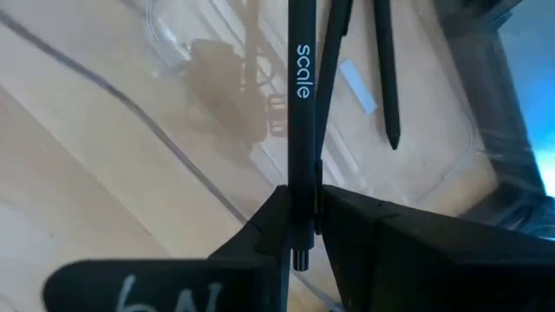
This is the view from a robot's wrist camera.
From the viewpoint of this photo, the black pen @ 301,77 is 9.7 centimeters away.
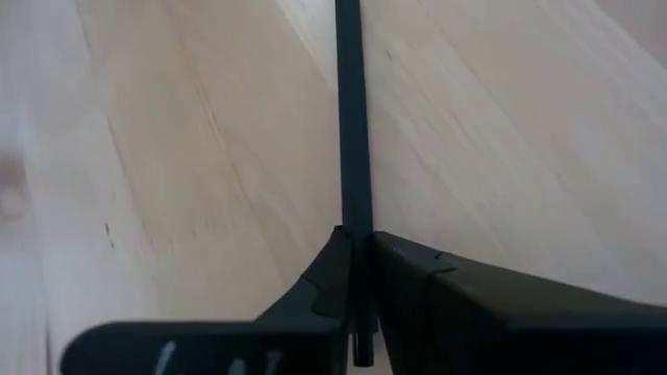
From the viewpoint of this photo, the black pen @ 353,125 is 11.4 centimeters away.
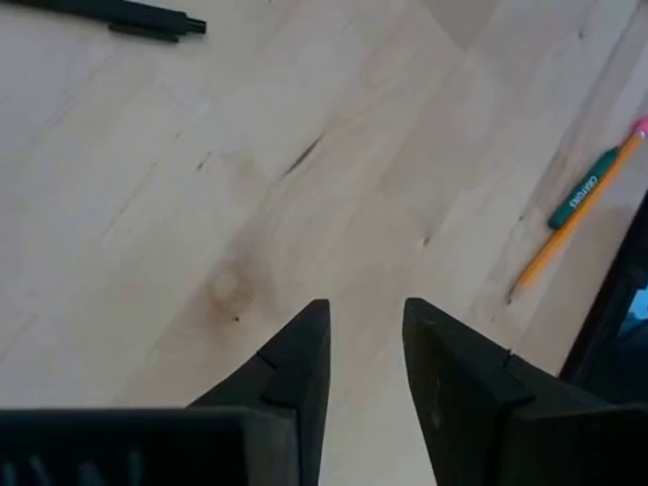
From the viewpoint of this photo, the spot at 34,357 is 18.3 centimeters away.
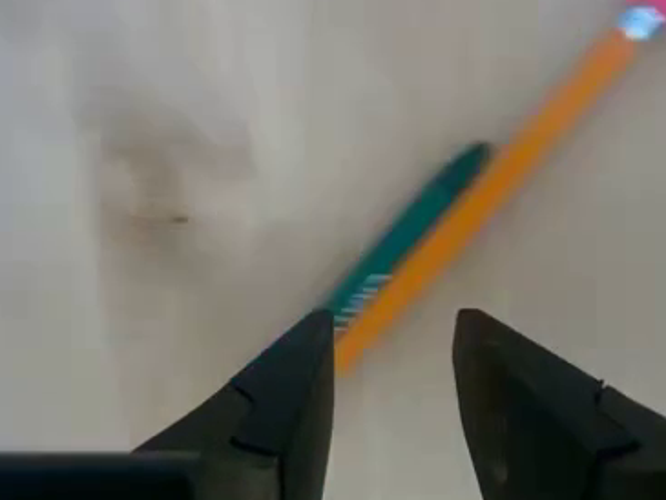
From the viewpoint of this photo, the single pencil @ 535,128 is 13.7 centimeters away.
